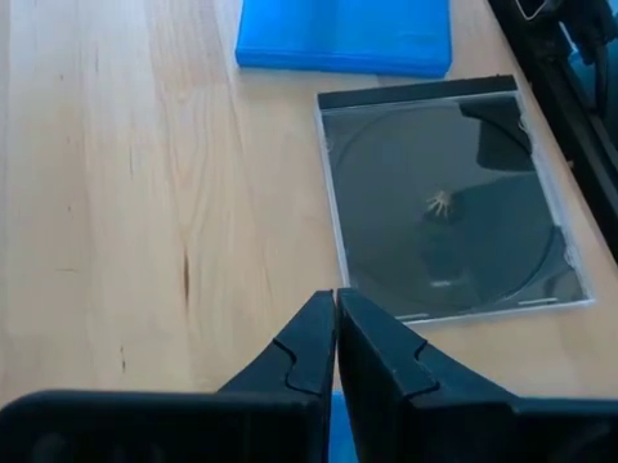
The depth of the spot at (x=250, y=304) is 211mm.
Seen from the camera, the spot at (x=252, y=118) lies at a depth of 250mm.
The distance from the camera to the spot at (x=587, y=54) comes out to 254mm.
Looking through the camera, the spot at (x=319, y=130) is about 250mm away.
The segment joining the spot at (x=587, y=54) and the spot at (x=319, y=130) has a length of 163mm.
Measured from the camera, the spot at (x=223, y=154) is 240mm away.
